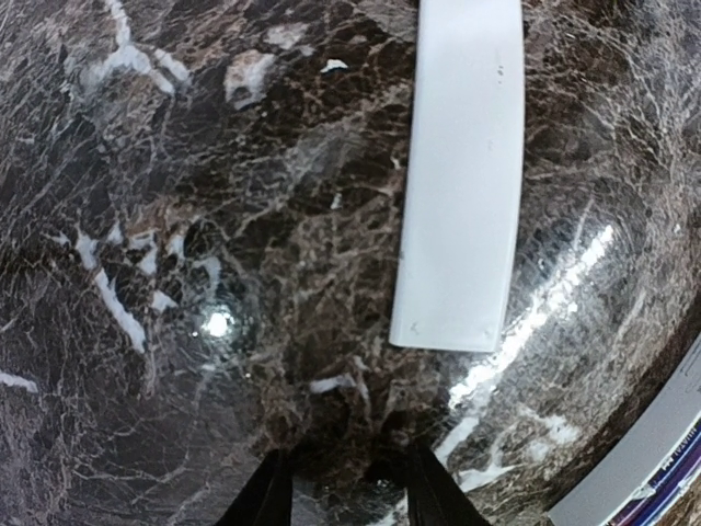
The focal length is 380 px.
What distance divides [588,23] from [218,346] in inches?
5.74

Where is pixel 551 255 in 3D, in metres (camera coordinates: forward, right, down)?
(0.089, 0.056, -0.002)

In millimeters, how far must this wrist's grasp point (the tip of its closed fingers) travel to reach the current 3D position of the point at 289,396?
25

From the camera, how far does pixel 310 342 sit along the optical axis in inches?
3.64

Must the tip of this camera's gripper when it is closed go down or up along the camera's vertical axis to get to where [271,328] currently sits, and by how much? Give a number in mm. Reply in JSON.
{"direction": "up", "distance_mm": 38}

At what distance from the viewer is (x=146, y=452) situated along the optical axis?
97mm

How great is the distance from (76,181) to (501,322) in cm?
12.4

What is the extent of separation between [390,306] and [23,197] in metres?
0.120

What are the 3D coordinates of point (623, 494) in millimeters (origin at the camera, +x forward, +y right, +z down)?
(75, 85, 69)

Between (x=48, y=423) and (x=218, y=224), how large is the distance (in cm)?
10.0

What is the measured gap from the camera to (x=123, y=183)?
90 millimetres

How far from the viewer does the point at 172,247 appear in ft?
0.299

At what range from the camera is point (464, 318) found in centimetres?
8.6

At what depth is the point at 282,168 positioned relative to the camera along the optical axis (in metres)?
0.089

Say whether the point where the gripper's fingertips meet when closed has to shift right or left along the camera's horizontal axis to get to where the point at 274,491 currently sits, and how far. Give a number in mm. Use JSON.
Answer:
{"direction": "left", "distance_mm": 17}

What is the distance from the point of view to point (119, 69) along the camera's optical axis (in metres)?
0.087

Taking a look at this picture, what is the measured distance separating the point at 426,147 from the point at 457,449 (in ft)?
0.268

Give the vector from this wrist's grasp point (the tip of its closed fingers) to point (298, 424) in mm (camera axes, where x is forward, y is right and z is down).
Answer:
(2, -14, -11)

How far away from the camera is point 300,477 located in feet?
0.315

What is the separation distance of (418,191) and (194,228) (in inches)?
2.22

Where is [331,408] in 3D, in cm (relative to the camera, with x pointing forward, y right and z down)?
(9.4, -0.3, 3.8)

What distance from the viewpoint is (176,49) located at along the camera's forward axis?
0.283 ft
